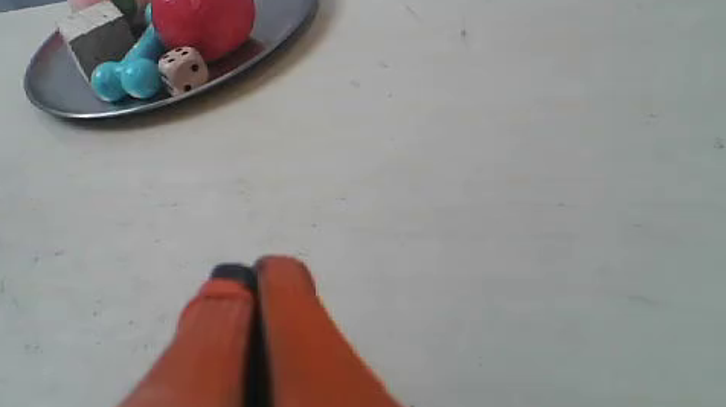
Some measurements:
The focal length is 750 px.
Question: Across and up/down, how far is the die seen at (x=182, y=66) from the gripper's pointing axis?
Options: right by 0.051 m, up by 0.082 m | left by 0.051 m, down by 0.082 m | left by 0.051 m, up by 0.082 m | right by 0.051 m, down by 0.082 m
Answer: left by 0.051 m, down by 0.082 m

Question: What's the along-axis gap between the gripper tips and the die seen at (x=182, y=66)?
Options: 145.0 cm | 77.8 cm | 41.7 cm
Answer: 41.7 cm

